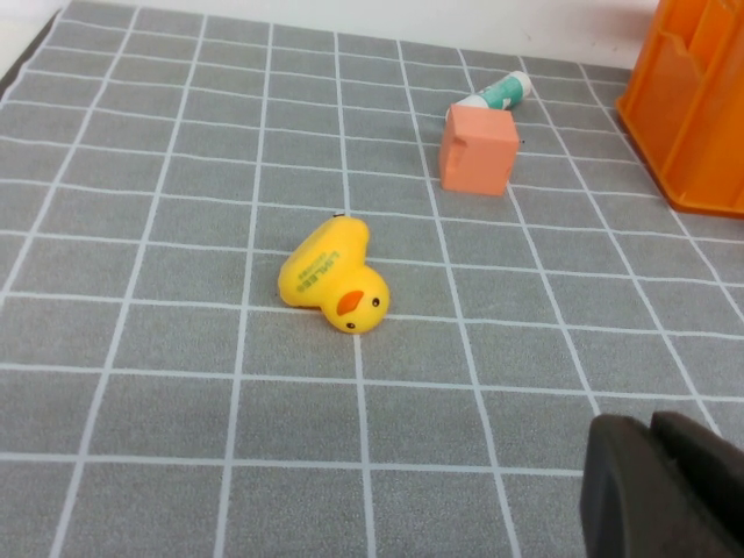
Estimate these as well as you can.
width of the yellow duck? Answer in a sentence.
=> It measures about 46 millimeters.
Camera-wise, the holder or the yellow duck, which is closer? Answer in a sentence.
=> Pretty sure it's the yellow duck.
